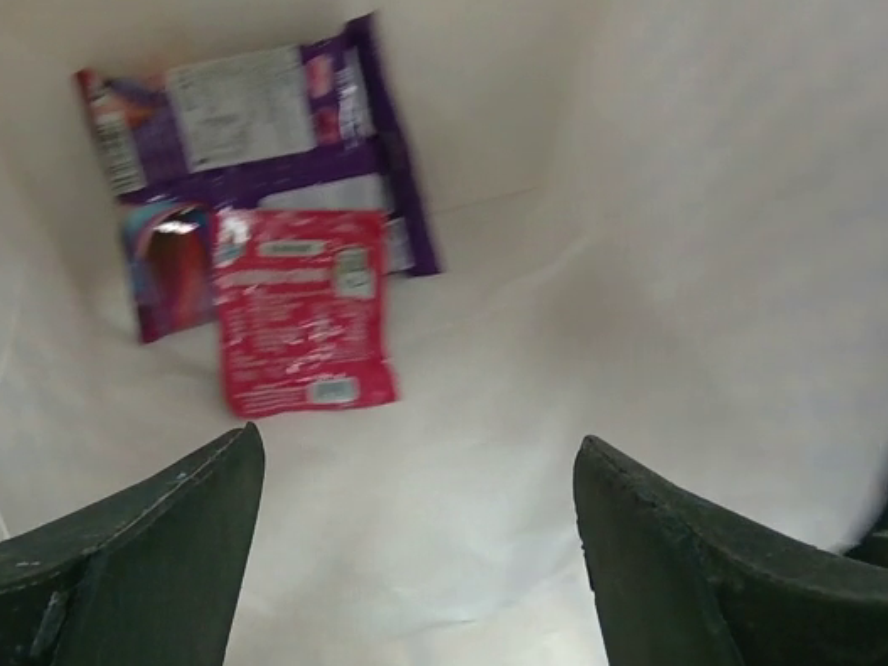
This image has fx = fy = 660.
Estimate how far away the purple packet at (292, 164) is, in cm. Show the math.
Physical size ≈ 14.3 cm
Edge pixels: (118, 198), (406, 143)
Apparent size = sqrt((406 - 118)^2 + (198 - 143)^2) = 293 px
Depth = focal length * physical size / apparent size = 660 * 14.3 / 293 = 32.2 cm
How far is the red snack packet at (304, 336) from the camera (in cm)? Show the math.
Physical size ≈ 9.7 cm
Edge pixels: (297, 212), (309, 409)
Apparent size = sqrt((309 - 297)^2 + (409 - 212)^2) = 197 px
Depth = focal length * physical size / apparent size = 660 * 9.7 / 197 = 32.5 cm
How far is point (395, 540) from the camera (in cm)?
33.5
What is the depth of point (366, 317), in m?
0.333
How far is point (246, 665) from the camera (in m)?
0.314
